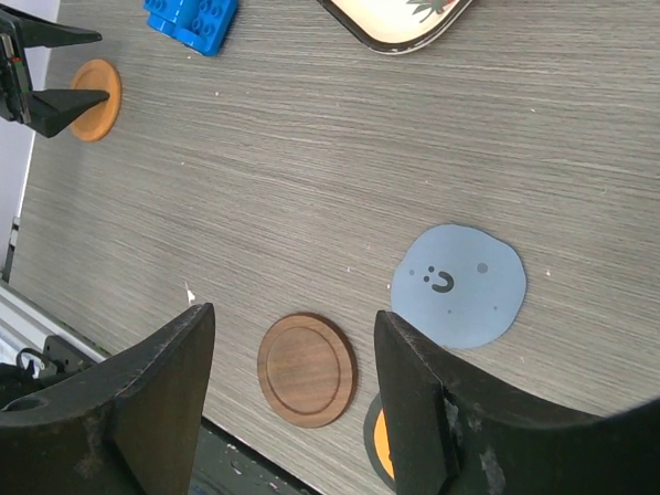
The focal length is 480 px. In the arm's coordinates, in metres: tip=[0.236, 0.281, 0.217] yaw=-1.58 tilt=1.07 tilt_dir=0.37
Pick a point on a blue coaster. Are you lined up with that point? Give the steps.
Blue coaster: pixel (460, 282)
Going straight down, the gripper lands at: (461, 310)
Offset right in the picture ≈ 0.000 m
Offset up in the picture ≈ 0.019 m
Picture right, in the arm's axes = (cos(yaw), sin(yaw)) = (cos(-1.58), sin(-1.58)) = (-0.009, -1.000)
Picture up, in the arm's axes = (-sin(yaw), cos(yaw)) = (1.000, -0.009)
Move = offset right × picture right + offset up × picture up = 0.000 × (-0.009, -1.000) + 0.019 × (1.000, -0.009) = (0.019, 0.000) m
New position = tip + move = (0.236, 0.281) + (0.019, 0.000) = (0.255, 0.281) m
Length of the move = √(0.019² + 0.000²) = 0.019 m
Lined up (within 0.02 m)? 0.019 < 0.02, so yes
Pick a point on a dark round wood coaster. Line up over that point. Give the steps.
Dark round wood coaster: pixel (305, 353)
Going straight down, the gripper lands at: (461, 310)
Offset right in the picture ≈ -0.120 m
Offset up in the picture ≈ -0.035 m
Picture right, in the arm's axes = (cos(yaw), sin(yaw)) = (cos(-1.58), sin(-1.58)) = (-0.009, -1.000)
Picture up, in the arm's axes = (-sin(yaw), cos(yaw)) = (1.000, -0.009)
Move = offset right × picture right + offset up × picture up = -0.120 × (-0.009, -1.000) + (-0.035) × (1.000, -0.009) = (-0.034, 0.120) m
New position = tip + move = (0.236, 0.281) + (-0.034, 0.120) = (0.202, 0.401) m
Length of the move = √((-0.034)² + 0.120²) = 0.125 m
Lined up to begin with (within 0.02 m)? 0.125 ≥ 0.02, so no
